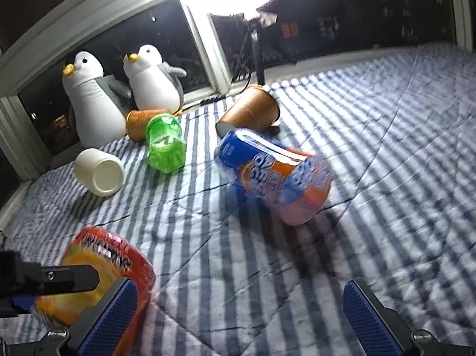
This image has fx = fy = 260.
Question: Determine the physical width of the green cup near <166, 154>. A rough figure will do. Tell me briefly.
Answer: Something like 58 mm.

